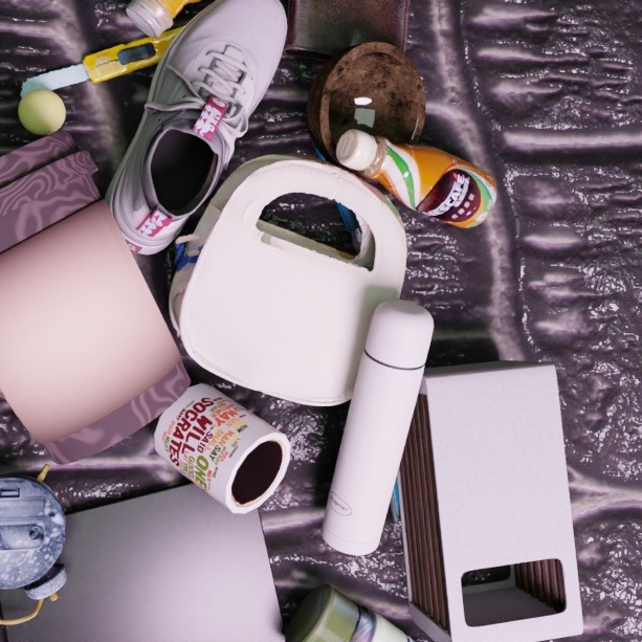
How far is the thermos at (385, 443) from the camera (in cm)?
81.0
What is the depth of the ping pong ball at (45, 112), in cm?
83.9
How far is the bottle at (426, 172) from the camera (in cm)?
85.7
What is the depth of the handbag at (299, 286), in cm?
83.4
